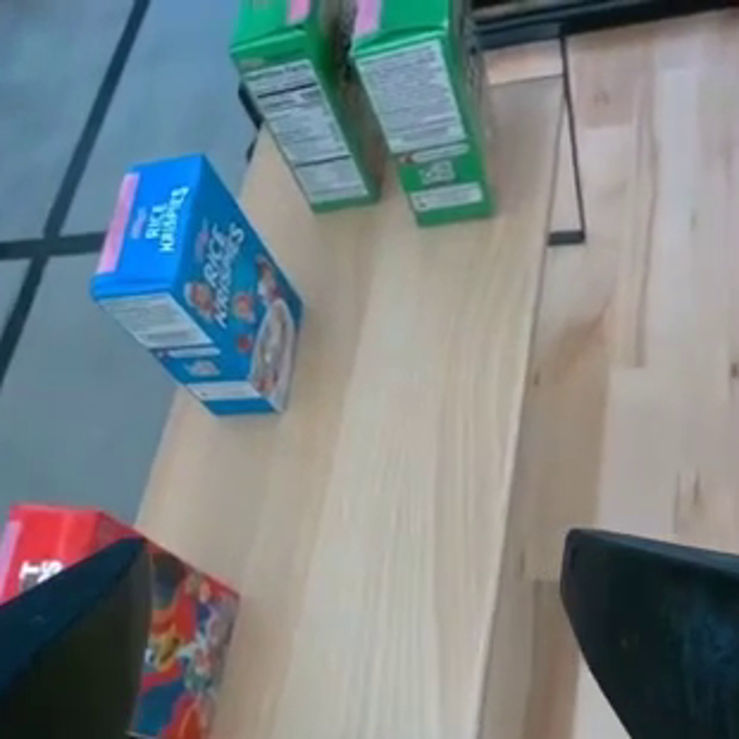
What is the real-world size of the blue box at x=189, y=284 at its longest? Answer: 13.6 centimeters
